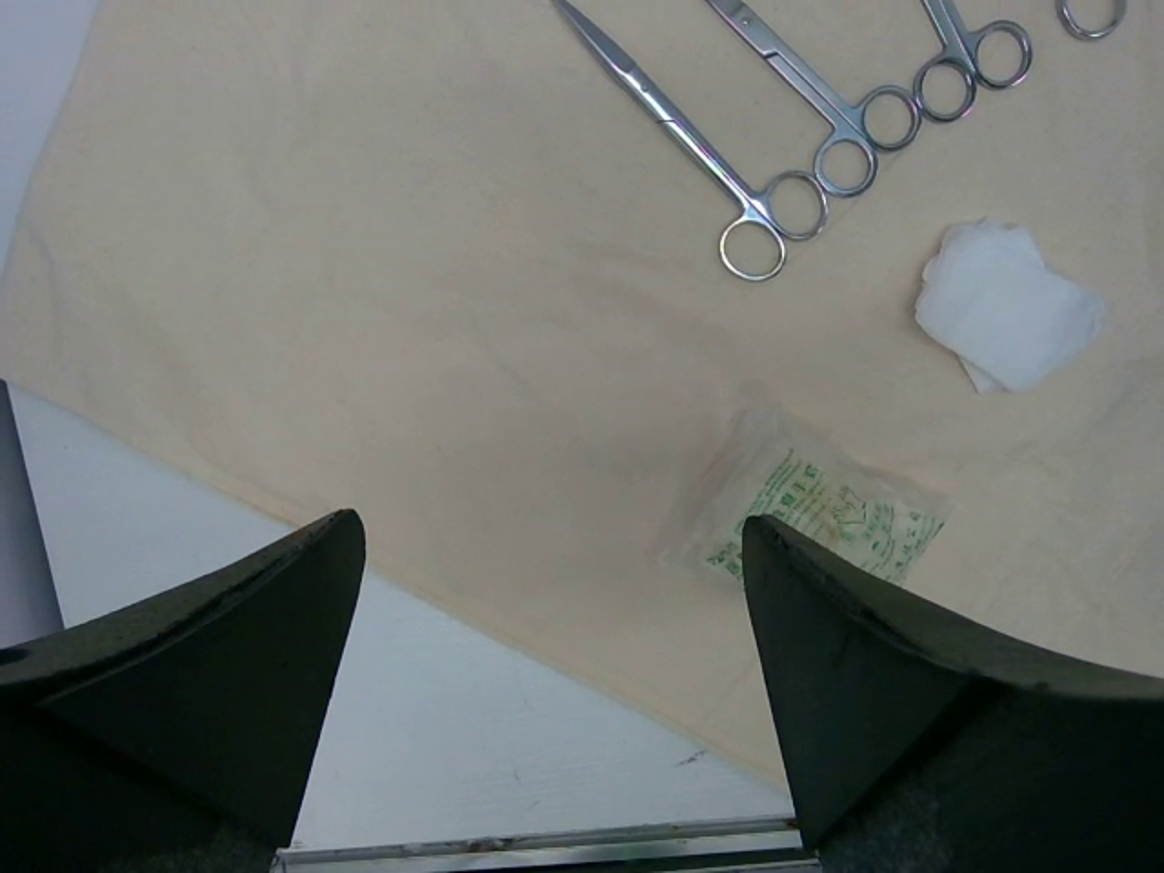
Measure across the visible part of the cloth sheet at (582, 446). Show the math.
Physical size: about 29.6 cm
Endpoints: (582, 48), (582, 679)
Size in the image = 679 - 48 = 631 px
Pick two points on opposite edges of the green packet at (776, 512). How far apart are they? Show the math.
Physical size: about 10.1 cm
Endpoints: (704, 474), (901, 579)
Size in the image = sqrt((901 - 704)^2 + (579 - 474)^2) = 223 px
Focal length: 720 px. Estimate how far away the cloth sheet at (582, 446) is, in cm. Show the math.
Depth = focal length * physical size / size in the image = 720 * 29.6 / 631 = 33.8 cm
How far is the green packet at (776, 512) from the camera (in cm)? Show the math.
Depth = focal length * physical size / size in the image = 720 * 10.1 / 223 = 32.6 cm
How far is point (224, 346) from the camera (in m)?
0.34
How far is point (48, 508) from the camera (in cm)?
35.7
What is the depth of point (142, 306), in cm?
33.4
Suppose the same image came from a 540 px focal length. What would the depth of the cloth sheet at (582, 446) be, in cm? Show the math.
Depth = focal length * physical size / size in the image = 540 * 29.6 / 631 = 25.3 cm
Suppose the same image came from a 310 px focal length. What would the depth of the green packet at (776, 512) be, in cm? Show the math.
Depth = focal length * physical size / size in the image = 310 * 10.1 / 223 = 14.0 cm
